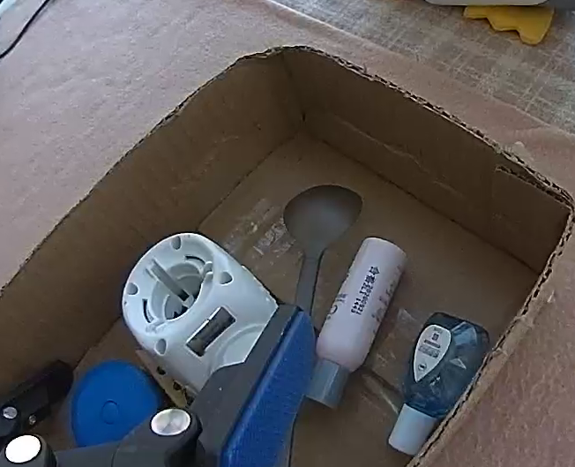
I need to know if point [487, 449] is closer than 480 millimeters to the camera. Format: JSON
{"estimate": true}
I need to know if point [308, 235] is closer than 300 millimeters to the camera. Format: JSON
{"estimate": true}
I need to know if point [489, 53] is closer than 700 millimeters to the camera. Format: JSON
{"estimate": true}
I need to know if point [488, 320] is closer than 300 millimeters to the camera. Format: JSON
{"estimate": true}
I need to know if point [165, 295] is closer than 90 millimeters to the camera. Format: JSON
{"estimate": false}
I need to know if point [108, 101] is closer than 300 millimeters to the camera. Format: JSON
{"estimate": false}
